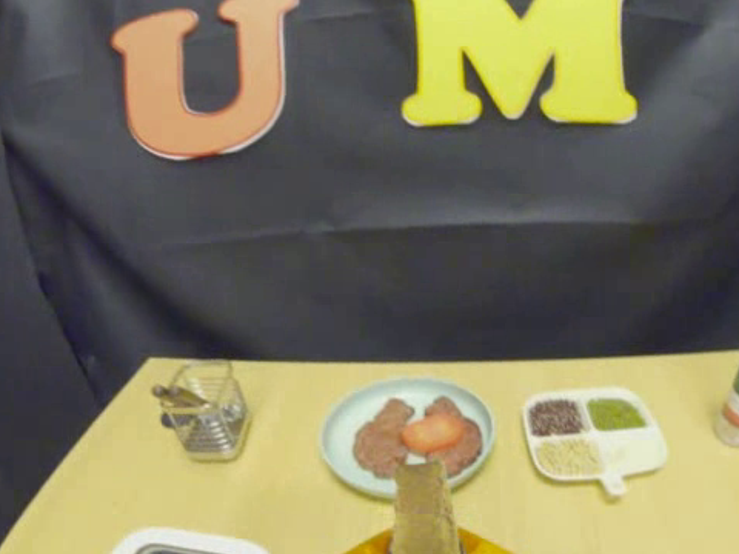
Is the pale plate located at 356,474 less than 700 mm away from where the picture was taken? Write 1 for yes and 0 for no. Answer: 1
Is point 165,287 set back farther from the camera than point 618,33? Write 1 for yes and 0 for no. Answer: 1
Compared with point 672,143, is point 48,368 closer to the camera? Write 1 for yes and 0 for no. Answer: 0
If I'm looking through this camera, how far away is point 120,5? Answer: 644 mm
